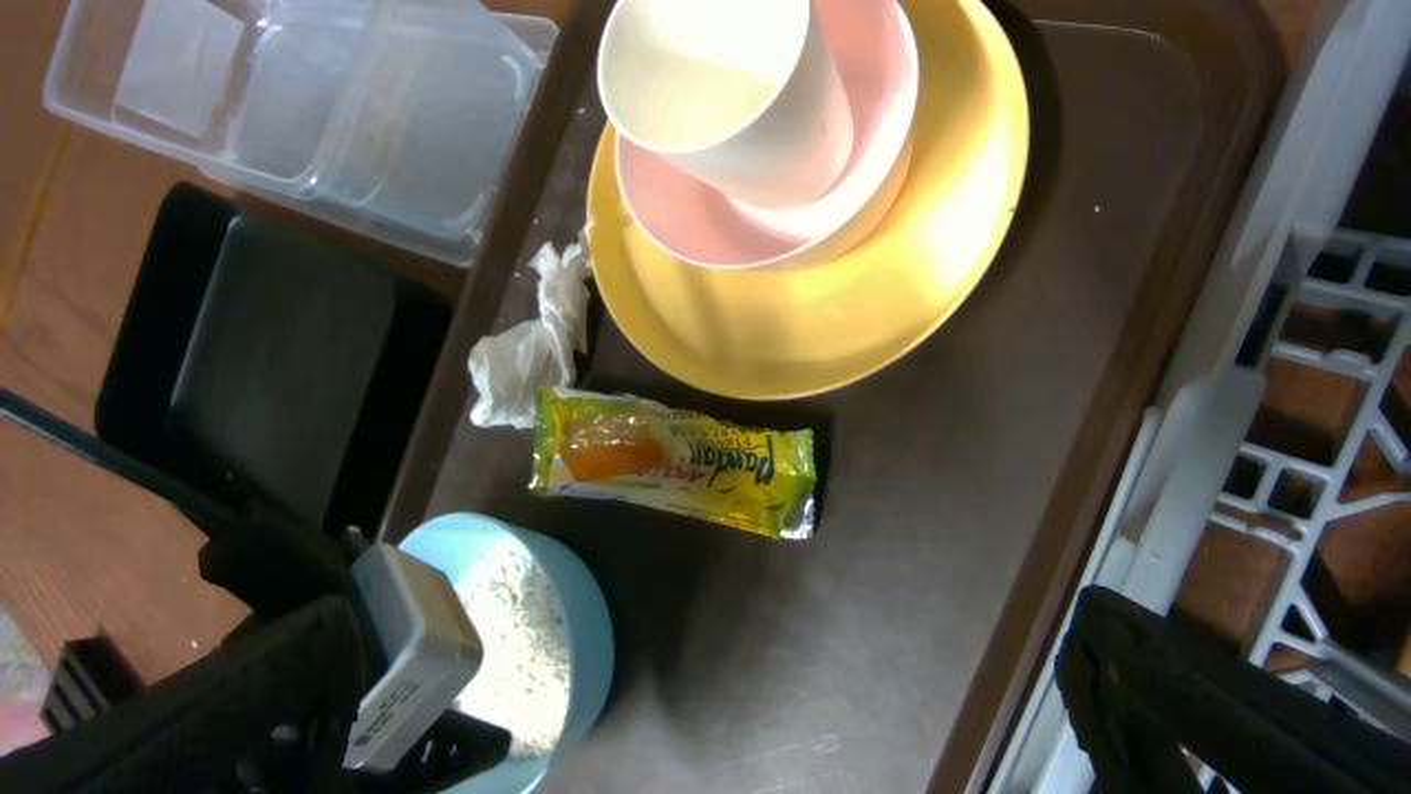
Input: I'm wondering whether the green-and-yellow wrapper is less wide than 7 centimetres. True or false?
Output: True
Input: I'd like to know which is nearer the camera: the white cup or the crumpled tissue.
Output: white cup
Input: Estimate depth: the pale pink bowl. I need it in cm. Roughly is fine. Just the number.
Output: 25
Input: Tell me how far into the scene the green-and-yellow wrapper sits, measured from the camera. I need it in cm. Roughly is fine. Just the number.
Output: 30
